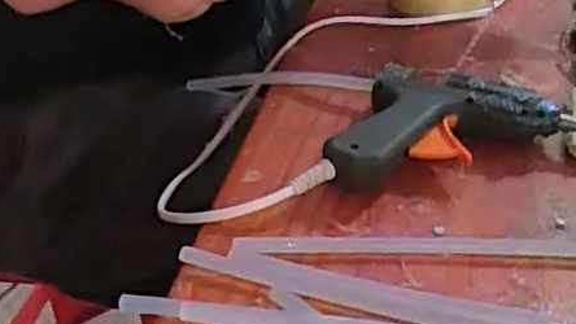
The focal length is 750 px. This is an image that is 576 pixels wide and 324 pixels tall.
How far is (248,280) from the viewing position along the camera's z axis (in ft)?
1.141

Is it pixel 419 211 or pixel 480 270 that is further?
pixel 419 211

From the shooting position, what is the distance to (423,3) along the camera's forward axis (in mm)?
582

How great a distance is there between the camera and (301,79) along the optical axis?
498 mm

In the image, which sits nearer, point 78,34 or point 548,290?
point 548,290

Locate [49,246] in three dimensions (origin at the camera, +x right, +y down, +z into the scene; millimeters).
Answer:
(-202, 72, 673)

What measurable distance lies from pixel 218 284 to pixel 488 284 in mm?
122

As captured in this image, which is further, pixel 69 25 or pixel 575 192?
pixel 69 25

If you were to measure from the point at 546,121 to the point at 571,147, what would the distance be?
2.1 centimetres

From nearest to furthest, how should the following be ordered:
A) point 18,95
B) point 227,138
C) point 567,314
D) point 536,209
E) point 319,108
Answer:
point 567,314 < point 536,209 < point 319,108 < point 227,138 < point 18,95

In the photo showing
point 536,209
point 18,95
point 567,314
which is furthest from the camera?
point 18,95

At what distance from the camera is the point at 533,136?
16.63 inches

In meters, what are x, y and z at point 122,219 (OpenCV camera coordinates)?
(-0.133, 0.046, 0.630)

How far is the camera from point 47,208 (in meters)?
0.614

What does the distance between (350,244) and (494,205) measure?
82mm

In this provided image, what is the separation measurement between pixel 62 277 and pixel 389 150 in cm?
41.5

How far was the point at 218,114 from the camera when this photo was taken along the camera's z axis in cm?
63.6

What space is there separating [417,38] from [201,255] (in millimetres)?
305

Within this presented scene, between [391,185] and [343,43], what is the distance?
7.82 inches

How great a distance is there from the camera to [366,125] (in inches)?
16.00

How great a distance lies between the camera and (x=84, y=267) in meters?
0.686

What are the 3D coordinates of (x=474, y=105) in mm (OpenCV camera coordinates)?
(108, -33, 428)

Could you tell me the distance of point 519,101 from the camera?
1.375 ft
